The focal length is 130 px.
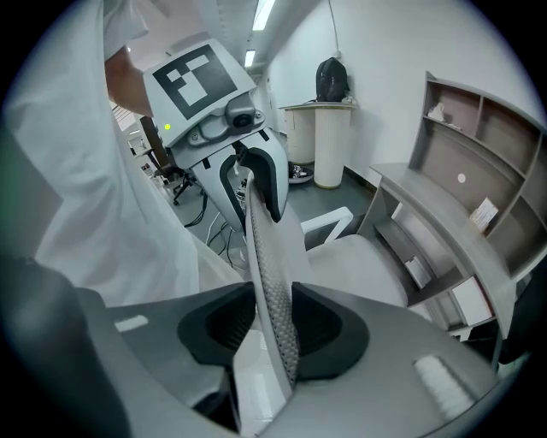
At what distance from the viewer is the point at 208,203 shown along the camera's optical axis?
4.215 ft

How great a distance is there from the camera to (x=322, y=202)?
42.39 inches

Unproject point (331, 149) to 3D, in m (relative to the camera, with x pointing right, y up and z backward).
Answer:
(0.484, 0.586, -0.952)

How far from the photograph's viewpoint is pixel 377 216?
0.778 m

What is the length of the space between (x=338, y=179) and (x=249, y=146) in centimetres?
124.1

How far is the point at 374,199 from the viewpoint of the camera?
65.8cm

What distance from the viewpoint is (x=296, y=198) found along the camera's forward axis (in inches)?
45.57

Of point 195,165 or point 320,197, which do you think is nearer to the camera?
point 195,165

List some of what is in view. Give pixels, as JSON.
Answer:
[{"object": "mesh", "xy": [272, 290]}]

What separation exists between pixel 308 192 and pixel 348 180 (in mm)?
527

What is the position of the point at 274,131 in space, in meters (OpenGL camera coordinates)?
(0.049, 3.121, -4.064)

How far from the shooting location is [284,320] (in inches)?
2.97

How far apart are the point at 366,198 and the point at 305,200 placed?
0.587m

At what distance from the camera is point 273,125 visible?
392.3 cm

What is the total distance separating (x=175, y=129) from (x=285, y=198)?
0.129 meters

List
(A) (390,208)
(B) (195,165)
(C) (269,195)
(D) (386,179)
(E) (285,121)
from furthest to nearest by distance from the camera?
(E) (285,121)
(A) (390,208)
(D) (386,179)
(C) (269,195)
(B) (195,165)

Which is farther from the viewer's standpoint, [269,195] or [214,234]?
[214,234]

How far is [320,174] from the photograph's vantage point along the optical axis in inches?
45.43
